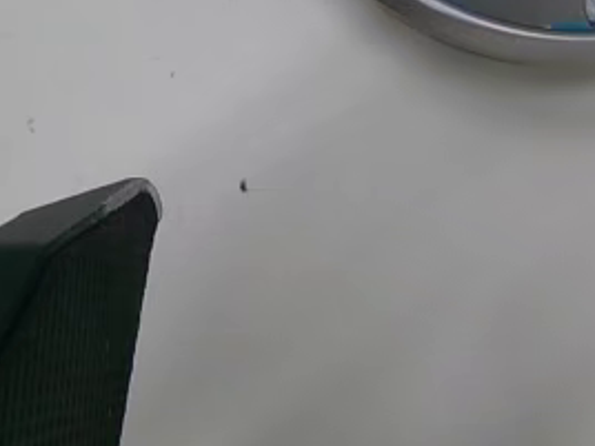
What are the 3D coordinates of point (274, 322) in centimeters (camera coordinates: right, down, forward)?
(-0.5, 1.9, 17.2)

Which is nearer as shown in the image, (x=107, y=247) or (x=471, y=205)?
(x=107, y=247)

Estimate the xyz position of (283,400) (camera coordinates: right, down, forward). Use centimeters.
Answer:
(-0.3, 3.4, 16.8)

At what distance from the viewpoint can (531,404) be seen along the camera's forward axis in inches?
6.52

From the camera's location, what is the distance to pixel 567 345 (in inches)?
6.58

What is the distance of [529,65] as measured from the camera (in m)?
0.179

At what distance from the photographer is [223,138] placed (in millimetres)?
180

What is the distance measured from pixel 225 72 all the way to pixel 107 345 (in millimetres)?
105

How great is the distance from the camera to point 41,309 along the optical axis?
2.85 inches

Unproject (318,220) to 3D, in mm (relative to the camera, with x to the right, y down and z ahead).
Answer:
(4, 0, 175)

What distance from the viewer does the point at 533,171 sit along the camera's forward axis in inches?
6.87

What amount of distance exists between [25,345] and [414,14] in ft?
0.383

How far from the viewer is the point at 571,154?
0.573 ft

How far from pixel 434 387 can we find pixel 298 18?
8.2 cm

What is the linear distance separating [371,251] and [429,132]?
28 mm

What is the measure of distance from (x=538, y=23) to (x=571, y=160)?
0.102 ft

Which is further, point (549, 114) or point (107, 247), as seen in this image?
point (549, 114)

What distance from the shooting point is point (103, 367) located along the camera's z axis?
3.42 inches

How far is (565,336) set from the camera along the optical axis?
0.549ft

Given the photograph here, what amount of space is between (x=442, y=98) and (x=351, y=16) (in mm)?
27
